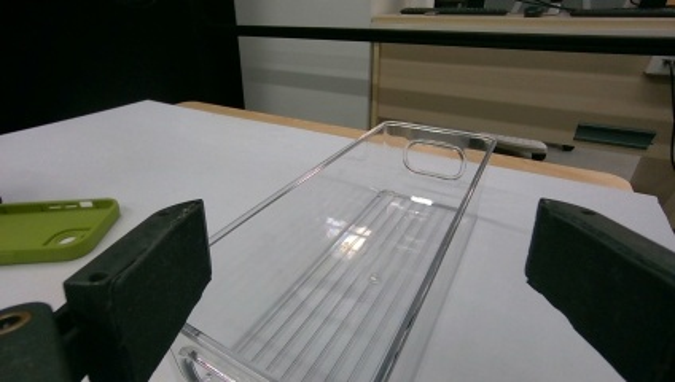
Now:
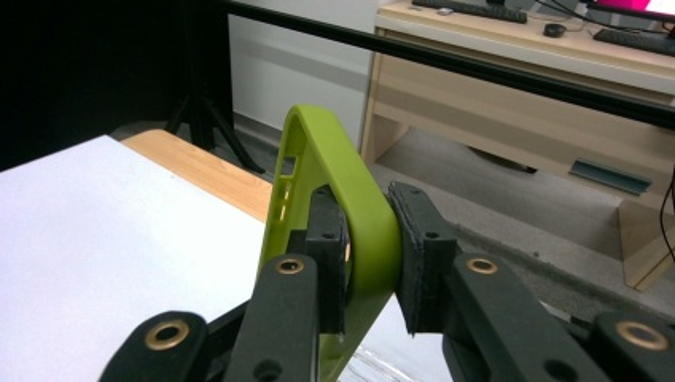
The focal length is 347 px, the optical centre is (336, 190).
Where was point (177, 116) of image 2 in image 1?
hidden
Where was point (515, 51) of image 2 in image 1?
[501, 30]
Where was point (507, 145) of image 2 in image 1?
[509, 123]
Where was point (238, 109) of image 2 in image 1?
hidden
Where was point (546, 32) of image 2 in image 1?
[527, 14]
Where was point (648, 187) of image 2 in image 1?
[653, 138]
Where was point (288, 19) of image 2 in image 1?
[294, 30]
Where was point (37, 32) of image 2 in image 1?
[73, 62]
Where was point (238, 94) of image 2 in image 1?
hidden
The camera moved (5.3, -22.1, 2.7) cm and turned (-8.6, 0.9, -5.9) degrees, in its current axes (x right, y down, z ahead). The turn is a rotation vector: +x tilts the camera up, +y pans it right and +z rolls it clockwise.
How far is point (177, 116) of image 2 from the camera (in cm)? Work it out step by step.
Same point in image 1: hidden, so can't triangulate
Estimated depth ≈ 154.5 cm
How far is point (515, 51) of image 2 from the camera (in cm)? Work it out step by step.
Same point in image 1: (501, 30)
Lens distortion: small
Without the rotation = (501, 30) rotated by (8.6, -0.9, 5.9) degrees = (527, -17)
Shift in y = -17 − 51 = -68 px
Pixels from centre = -17 − 190 = -207 px
Depth = (focal length × move down − pixels from centre × move ahead) ÷ shift = (347 × (-22.1) − (-207) × 2.7) ÷ (-68) = (-7668.7 − (-558.9)) ÷ (-68) = -7109.8 ÷ (-68) = 104.6 cm
